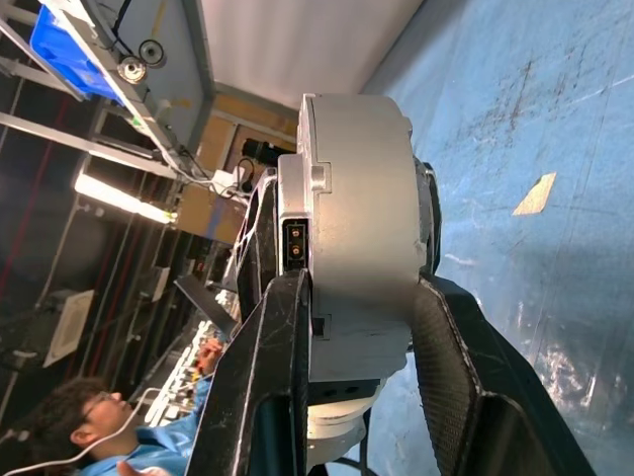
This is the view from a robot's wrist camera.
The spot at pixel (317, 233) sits 9.0 cm from the camera.
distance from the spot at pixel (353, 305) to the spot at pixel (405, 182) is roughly 3.1 cm
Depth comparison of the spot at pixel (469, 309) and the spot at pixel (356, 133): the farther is the spot at pixel (356, 133).
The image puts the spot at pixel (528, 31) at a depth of 28.8 cm.
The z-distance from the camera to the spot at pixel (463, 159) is 32.8 cm.
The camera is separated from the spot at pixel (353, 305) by 9.4 cm.
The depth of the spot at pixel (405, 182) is 9.4 cm.
